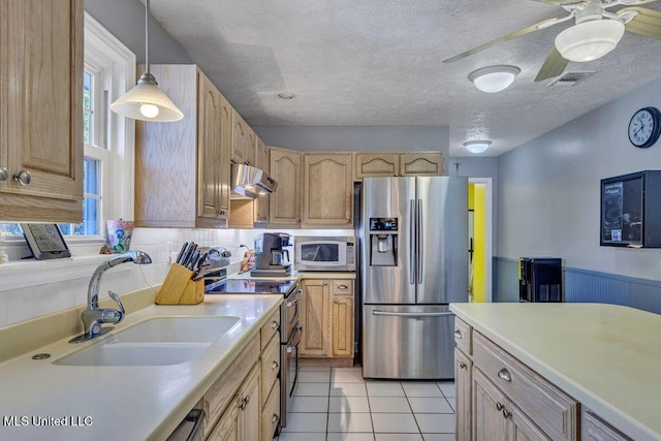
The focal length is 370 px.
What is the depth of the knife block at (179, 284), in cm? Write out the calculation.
Edges: (156, 295), (204, 295)
Physical size ≈ 26.0 cm
Size in the image = 204 − 156 = 48 px
Depth = focal length × physical size ÷ size in the image = 370 × 26.0 ÷ 48 = 200.4 cm
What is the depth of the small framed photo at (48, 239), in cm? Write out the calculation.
Edges: (20, 224), (71, 256)
Physical size ≈ 20.7 cm
Size in the image = √((71 − 20)² + (256 − 224)²) = 60 px
Depth = focal length × physical size ÷ size in the image = 370 × 20.7 ÷ 60 = 127.7 cm
